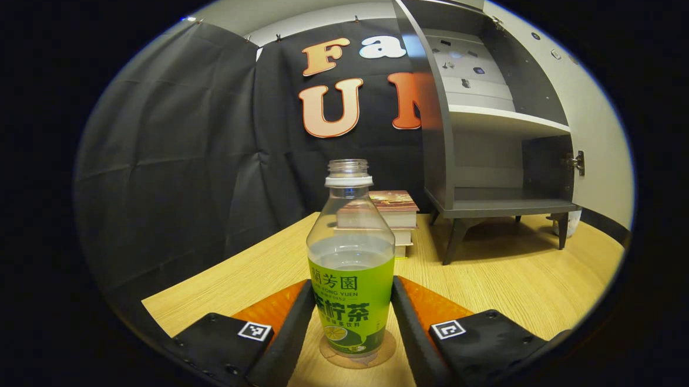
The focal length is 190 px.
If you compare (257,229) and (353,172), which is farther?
(257,229)

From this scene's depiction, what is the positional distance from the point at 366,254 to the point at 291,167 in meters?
0.89

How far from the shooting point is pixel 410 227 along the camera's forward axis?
37.3cm

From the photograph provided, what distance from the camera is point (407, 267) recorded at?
325mm

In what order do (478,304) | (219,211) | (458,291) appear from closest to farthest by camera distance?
(478,304) → (458,291) → (219,211)

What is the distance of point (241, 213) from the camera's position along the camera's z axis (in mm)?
759

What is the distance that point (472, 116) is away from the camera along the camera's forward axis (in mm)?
263

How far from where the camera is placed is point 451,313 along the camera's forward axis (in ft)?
0.23

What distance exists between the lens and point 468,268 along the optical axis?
10.69 inches

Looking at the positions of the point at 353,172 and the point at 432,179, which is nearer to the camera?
the point at 353,172

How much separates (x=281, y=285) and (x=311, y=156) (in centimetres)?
69.8

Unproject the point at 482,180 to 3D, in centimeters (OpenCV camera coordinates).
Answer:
(42.9, -4.8, 47.0)

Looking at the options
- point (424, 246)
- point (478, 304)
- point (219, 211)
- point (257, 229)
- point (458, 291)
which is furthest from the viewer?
point (257, 229)

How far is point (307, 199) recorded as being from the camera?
94.7 cm

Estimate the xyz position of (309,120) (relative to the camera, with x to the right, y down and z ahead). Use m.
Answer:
(-0.167, -0.387, 0.806)

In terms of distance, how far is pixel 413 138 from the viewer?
67.9 cm

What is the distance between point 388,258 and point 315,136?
81.8cm

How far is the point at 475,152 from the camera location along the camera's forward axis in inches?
18.10

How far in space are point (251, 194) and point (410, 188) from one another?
722 mm

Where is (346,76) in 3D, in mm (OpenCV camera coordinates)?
(2, -611, 705)

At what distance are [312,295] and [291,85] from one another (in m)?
1.02

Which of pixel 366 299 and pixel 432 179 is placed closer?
pixel 366 299

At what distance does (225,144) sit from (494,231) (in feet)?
3.52
